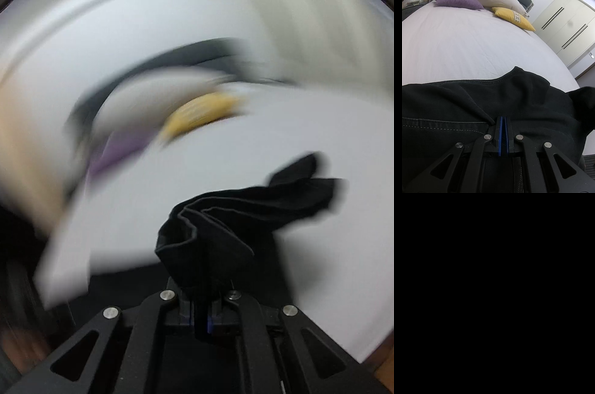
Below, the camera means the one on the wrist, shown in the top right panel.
How far back from the lens is pixel (520, 120)?
=> 148 millimetres.
what is distance between the white bed at (460, 44) and pixel (521, 148)
=> 221 millimetres.
How big is the depth gap between pixel (446, 49) and pixel (427, 86)?
=> 41 millimetres.
